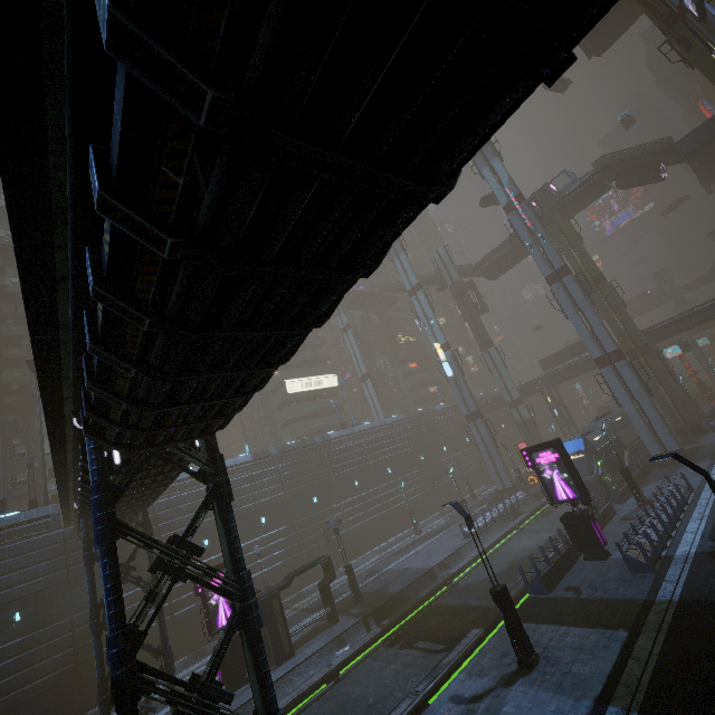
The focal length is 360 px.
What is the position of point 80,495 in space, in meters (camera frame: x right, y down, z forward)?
(-10.24, 5.11, 13.23)

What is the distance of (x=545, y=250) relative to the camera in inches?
1378

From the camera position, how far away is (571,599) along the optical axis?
15.5 meters

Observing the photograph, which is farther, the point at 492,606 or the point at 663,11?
the point at 663,11

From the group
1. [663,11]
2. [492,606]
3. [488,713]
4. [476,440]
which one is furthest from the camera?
[476,440]

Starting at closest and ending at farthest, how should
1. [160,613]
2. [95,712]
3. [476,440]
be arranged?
[160,613] < [95,712] < [476,440]

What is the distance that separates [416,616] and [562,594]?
9.66 m

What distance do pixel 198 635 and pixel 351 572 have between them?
1479cm

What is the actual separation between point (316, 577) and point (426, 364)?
164 ft

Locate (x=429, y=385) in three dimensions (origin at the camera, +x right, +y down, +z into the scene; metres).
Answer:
(15.18, 6.00, 75.31)

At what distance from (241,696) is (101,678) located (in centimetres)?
658

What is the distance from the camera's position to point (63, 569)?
26.3 metres

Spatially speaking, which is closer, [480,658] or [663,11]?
[480,658]

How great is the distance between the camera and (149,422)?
6938 mm

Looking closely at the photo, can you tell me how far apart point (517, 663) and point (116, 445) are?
14630 millimetres

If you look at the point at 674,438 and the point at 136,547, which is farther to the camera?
the point at 674,438

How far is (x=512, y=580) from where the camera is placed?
22.2 meters

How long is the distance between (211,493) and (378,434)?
135 feet

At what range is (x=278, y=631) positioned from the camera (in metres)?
20.5

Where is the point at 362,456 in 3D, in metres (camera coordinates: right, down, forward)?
(0.64, 12.65, 45.75)

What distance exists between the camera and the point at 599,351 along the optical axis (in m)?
32.2

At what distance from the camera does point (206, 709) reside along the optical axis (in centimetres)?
741

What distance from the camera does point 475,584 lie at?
23.6 meters
